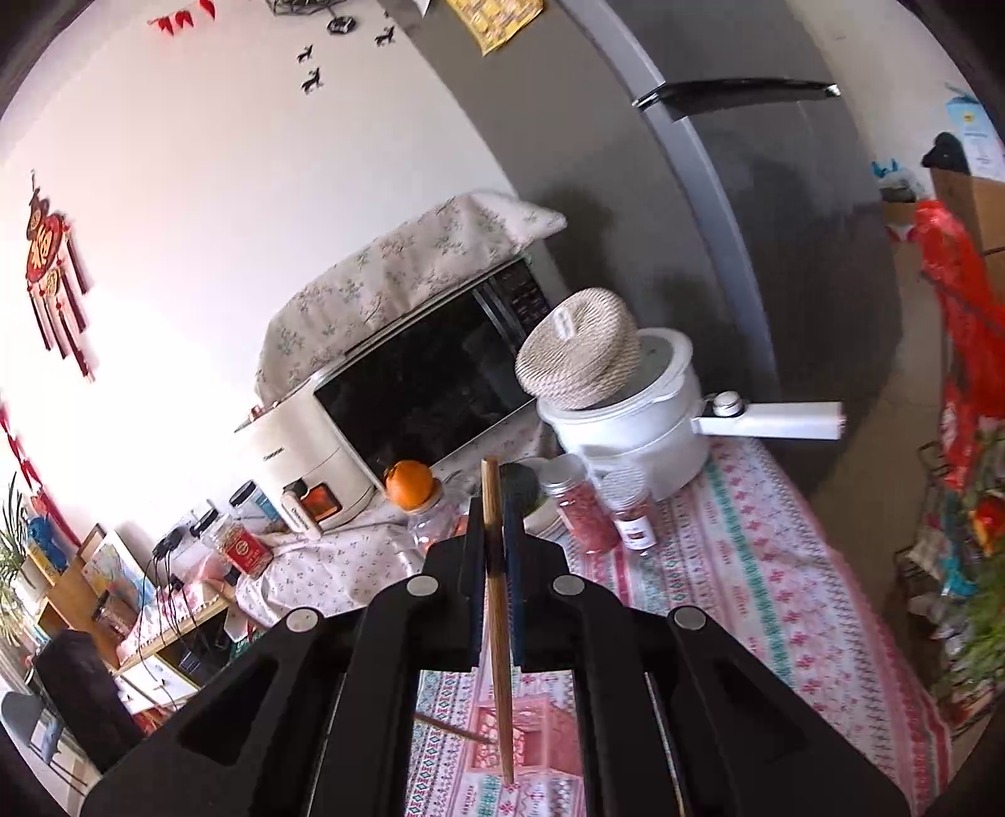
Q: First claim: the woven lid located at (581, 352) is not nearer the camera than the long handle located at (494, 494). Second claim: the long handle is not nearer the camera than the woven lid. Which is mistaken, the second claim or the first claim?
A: the second claim
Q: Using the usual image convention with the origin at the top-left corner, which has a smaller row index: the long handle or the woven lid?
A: the woven lid
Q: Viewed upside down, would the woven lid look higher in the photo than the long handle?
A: no
